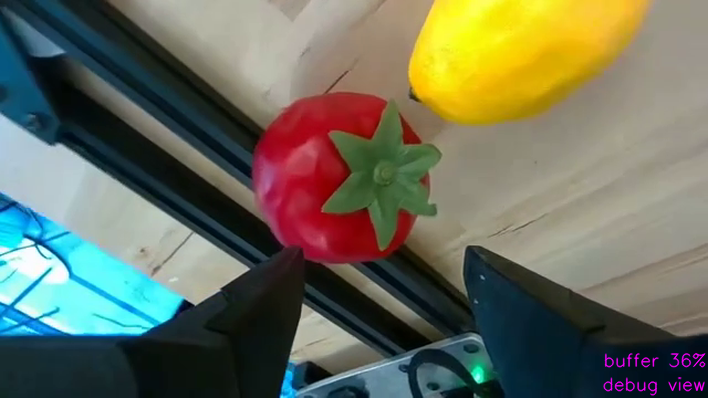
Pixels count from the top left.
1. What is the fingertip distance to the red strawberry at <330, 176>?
About 1.4 inches
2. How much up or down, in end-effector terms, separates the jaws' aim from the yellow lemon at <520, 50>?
Up: 2.4 inches
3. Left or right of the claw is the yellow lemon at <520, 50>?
Right
